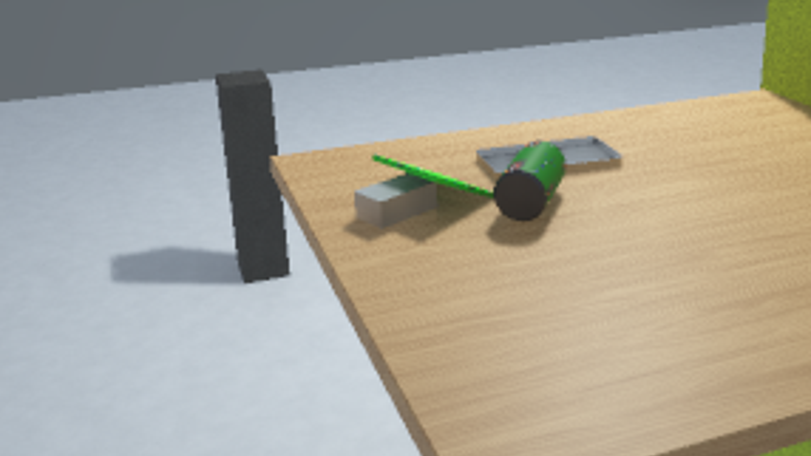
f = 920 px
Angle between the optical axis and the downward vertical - 66 degrees
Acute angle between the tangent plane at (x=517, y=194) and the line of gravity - 0 degrees
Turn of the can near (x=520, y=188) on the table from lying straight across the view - 69 degrees
